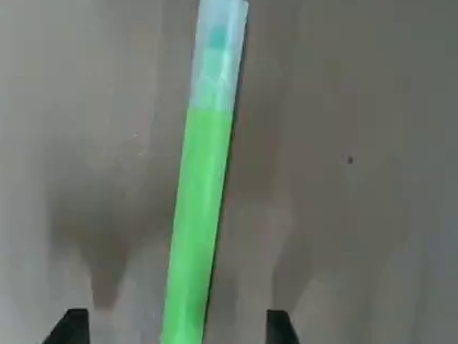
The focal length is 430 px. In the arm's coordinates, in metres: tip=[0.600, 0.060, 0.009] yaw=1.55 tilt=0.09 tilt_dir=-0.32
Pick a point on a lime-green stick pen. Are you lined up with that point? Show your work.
Lime-green stick pen: pixel (223, 13)
Where the gripper would land: (179, 325)
Error right in the picture ≈ 0.016 m
Error up in the picture ≈ 0.107 m
Picture right, in the arm's axes = (cos(yaw), sin(yaw)) = (cos(1.55), sin(1.55)) = (0.021, 1.000)
Picture up, in the arm's axes = (-sin(yaw), cos(yaw)) = (-1.000, 0.021)
Move = error right × picture right + error up × picture up = 0.016 × (0.021, 1.000) + 0.107 × (-1.000, 0.021) = (-0.107, 0.018) m
Goal = tip + move = (0.600, 0.060) + (-0.107, 0.018) = (0.493, 0.078) m
Length of the move = √((-0.107)² + 0.018²) = 0.109 m
Lined up (within 0.02 m)? 0.109 ≥ 0.02, so no
